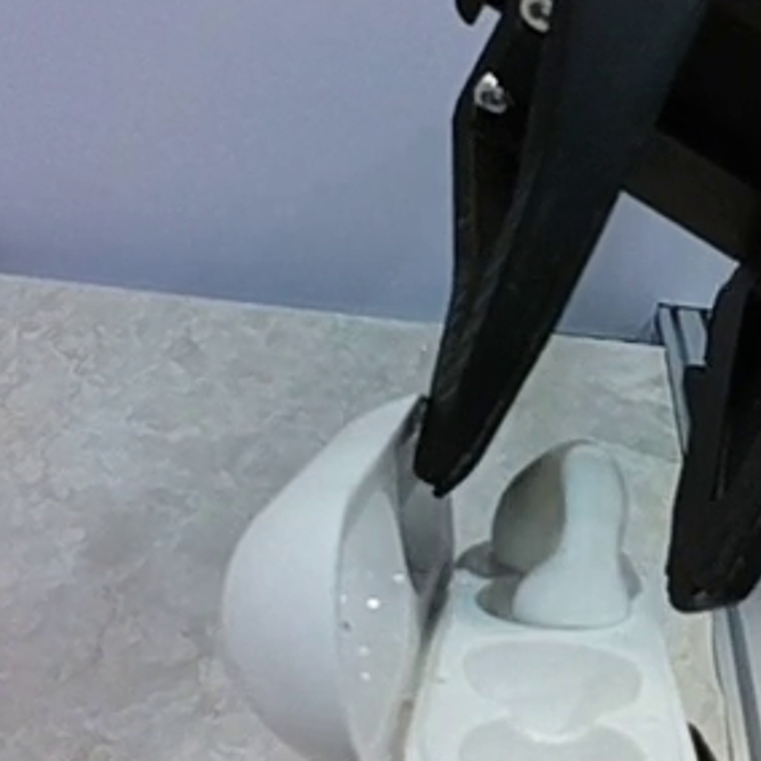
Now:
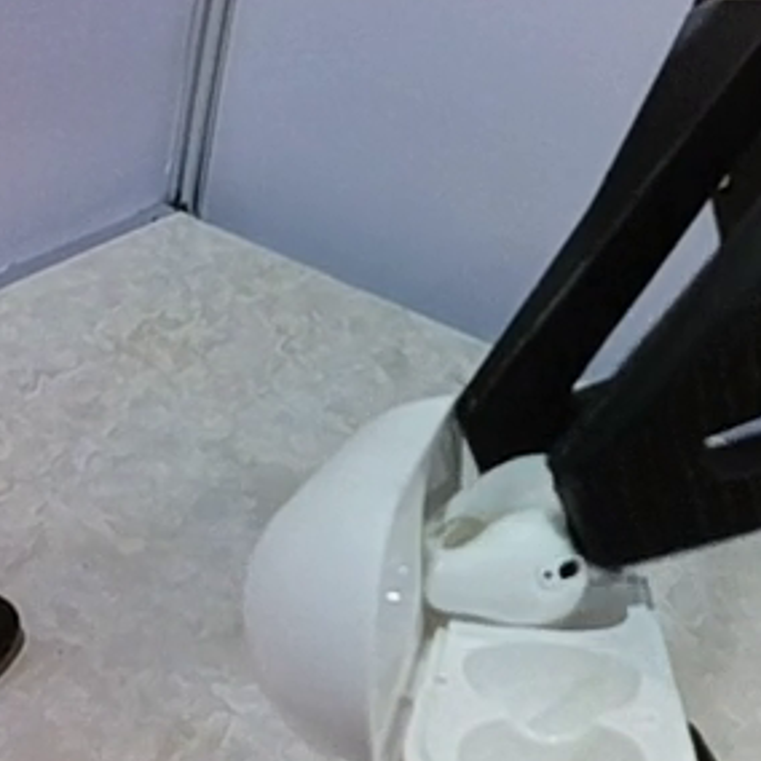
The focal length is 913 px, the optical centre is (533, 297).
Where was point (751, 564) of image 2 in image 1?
[579, 447]
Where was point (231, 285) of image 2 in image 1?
[15, 325]
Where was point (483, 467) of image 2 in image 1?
moved
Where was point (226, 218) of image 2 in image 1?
out of view
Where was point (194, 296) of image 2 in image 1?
out of view
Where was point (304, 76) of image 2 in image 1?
[31, 99]
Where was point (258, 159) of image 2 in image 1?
[12, 193]
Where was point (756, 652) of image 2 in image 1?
hidden
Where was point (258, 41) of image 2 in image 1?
out of view
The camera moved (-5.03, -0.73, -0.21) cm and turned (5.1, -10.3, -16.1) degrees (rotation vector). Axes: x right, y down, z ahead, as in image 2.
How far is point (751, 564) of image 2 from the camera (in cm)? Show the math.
Same point in image 1: (579, 447)
Lens distortion: too large to triangulate
Depth: about 63.0 cm
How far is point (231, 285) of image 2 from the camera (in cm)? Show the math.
Same point in image 1: (15, 325)
Lens distortion: too large to triangulate
Depth: about 78.5 cm
